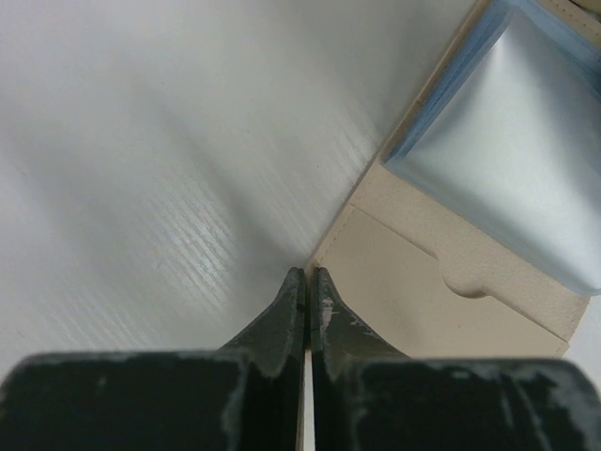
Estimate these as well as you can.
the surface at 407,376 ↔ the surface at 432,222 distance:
5 inches
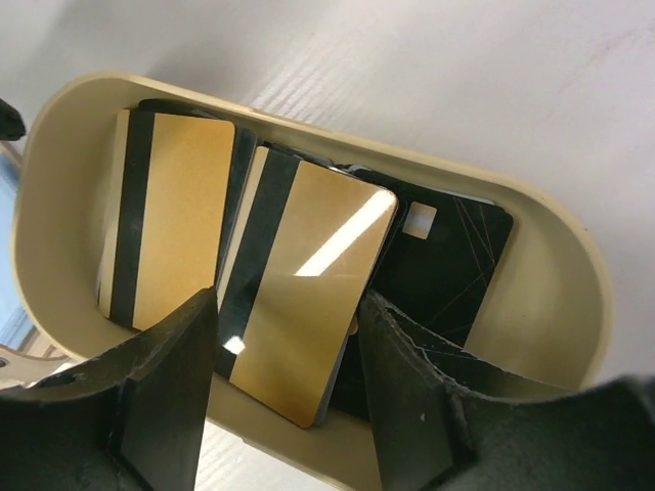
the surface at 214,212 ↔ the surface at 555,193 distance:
5 inches
